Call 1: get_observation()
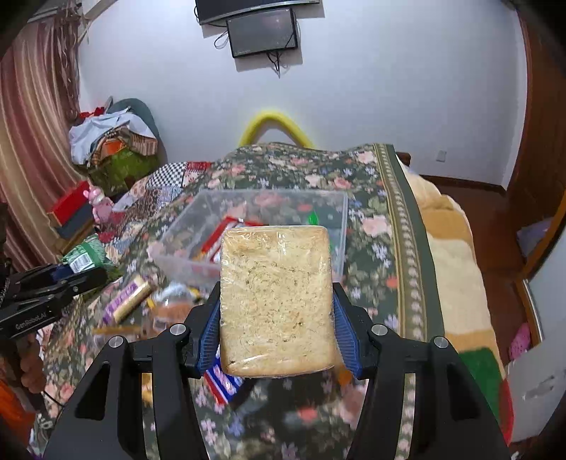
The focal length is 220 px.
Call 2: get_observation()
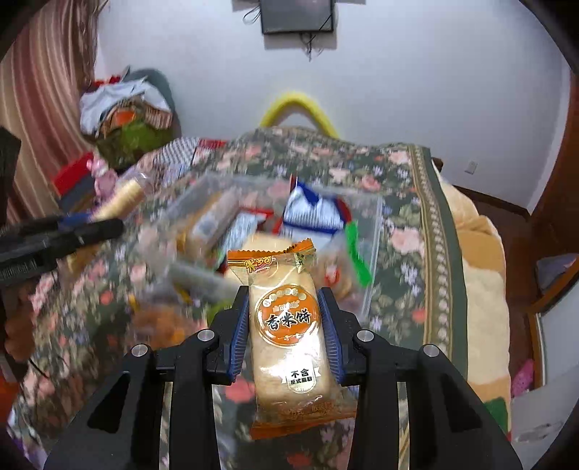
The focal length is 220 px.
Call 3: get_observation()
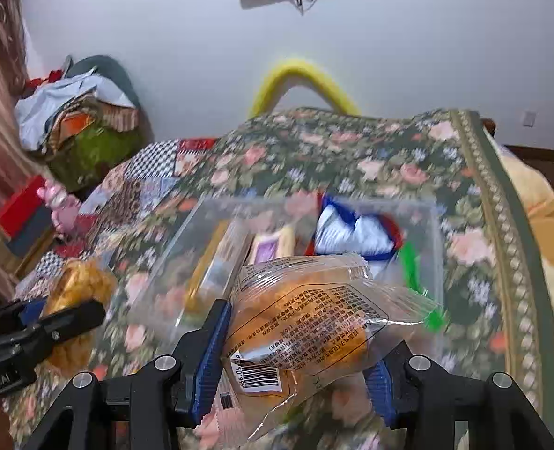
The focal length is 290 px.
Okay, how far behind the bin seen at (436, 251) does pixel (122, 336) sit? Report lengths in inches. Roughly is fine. 4
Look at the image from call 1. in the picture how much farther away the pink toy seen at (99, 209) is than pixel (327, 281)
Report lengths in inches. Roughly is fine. 27
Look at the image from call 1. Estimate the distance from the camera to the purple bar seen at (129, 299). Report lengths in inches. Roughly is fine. 11
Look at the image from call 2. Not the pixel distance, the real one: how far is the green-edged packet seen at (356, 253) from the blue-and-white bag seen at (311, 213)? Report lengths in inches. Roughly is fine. 3
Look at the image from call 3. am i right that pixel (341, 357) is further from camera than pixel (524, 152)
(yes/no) no
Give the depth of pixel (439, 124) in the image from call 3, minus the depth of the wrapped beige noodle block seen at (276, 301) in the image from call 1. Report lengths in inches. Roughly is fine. 14
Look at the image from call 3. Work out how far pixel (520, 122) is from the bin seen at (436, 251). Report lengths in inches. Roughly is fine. 62
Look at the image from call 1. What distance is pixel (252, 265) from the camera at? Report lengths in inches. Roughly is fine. 4
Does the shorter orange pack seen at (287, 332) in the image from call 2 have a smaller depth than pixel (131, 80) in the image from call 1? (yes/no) yes
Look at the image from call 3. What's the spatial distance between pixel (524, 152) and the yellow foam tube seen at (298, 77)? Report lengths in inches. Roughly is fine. 52
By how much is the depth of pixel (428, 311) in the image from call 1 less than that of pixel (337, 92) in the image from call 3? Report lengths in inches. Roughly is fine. 41
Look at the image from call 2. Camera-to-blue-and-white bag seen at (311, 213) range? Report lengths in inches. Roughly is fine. 10
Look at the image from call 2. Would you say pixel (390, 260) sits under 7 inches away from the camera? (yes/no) no
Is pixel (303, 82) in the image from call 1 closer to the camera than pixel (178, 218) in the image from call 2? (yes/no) no
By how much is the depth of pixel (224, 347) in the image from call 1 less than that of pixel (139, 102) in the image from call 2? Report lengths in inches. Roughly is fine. 37
